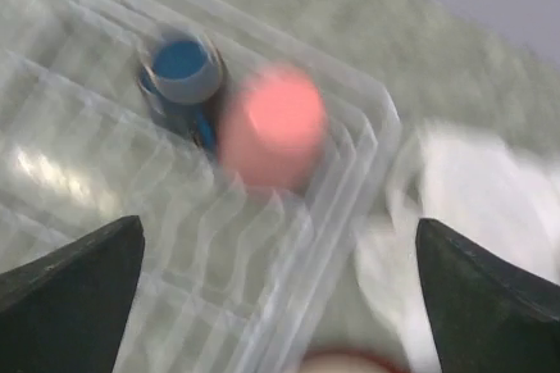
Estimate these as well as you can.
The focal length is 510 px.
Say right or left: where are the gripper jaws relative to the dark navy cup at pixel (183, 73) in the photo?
right
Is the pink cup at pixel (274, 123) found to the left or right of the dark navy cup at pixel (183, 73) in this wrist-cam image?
right
